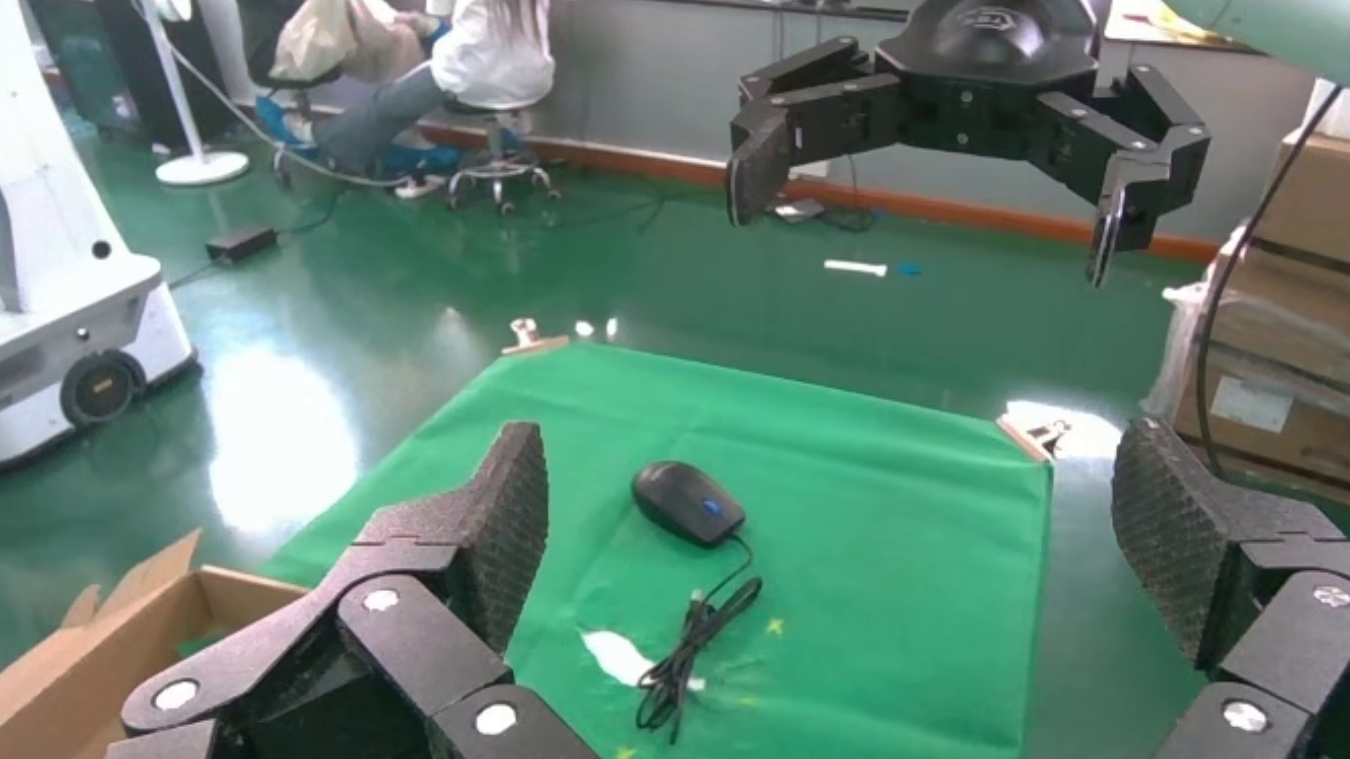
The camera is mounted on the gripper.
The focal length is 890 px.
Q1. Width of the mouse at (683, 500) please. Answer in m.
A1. Something like 0.059 meters.

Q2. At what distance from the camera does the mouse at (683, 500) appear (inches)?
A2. Looks like 28.8 inches.

